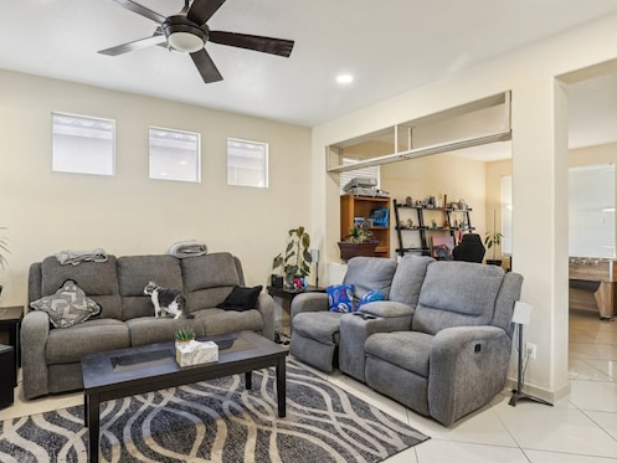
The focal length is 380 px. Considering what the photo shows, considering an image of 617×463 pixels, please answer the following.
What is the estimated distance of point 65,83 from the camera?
368 cm

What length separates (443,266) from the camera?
342 cm

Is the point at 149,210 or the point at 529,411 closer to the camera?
the point at 529,411

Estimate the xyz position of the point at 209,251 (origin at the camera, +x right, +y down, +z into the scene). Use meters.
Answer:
(-1.23, 0.25, 4.56)

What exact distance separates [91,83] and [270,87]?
1.83 meters

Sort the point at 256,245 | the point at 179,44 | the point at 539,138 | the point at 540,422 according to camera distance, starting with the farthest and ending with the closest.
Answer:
1. the point at 256,245
2. the point at 539,138
3. the point at 540,422
4. the point at 179,44

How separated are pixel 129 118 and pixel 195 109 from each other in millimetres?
778

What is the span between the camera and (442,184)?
728cm

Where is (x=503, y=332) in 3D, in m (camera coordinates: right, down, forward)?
(1.42, 0.74, 2.87)

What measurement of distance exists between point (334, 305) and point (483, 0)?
2.79m

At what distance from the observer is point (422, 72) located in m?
3.69

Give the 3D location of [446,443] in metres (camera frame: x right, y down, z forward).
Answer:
(0.84, 1.30, 2.35)

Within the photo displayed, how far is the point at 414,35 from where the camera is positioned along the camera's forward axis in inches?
119

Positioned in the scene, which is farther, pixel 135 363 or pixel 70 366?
pixel 70 366

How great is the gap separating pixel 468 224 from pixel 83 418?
7019mm

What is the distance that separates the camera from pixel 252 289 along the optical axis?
3.92 m

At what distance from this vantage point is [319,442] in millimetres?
2292

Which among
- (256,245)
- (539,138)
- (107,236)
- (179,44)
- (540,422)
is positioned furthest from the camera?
(256,245)

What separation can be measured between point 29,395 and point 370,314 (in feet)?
8.95

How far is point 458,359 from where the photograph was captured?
2.50 m

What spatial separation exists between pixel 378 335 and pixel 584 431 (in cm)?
141

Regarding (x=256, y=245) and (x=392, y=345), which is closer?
(x=392, y=345)

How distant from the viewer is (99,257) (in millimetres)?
3568
